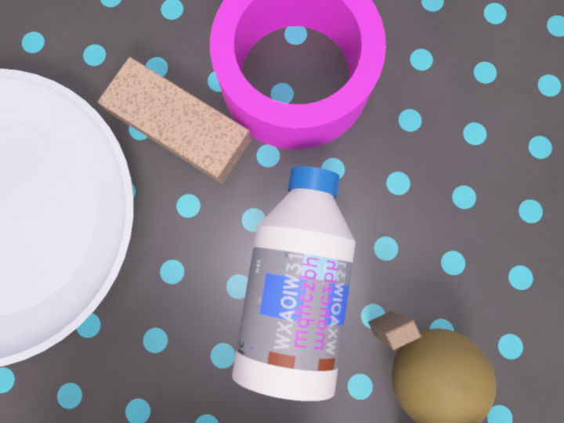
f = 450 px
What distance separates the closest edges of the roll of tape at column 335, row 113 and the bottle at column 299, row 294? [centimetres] 2.0 cm
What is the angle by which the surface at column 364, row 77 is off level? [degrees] 0 deg
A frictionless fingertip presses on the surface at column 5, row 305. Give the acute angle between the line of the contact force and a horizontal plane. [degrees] 90 deg
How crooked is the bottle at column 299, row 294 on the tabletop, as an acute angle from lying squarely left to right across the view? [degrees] 81 deg
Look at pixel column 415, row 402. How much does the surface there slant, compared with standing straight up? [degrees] 38 deg
